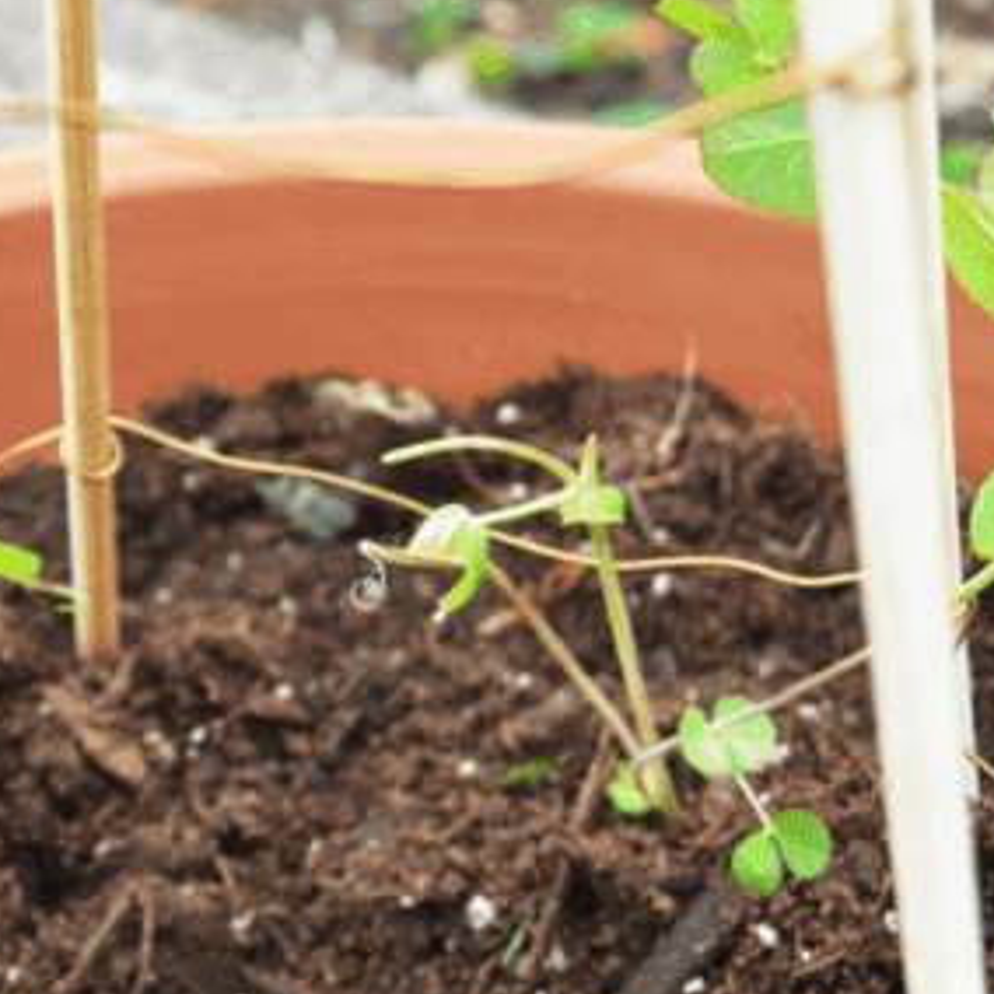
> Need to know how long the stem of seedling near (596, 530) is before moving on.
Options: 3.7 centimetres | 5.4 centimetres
5.4 centimetres
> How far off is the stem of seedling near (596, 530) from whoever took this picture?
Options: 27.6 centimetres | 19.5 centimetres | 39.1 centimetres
39.1 centimetres
